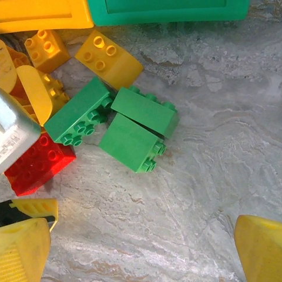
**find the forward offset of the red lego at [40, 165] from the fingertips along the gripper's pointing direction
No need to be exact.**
about 11 centimeters

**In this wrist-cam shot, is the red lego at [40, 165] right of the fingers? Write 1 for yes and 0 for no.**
0

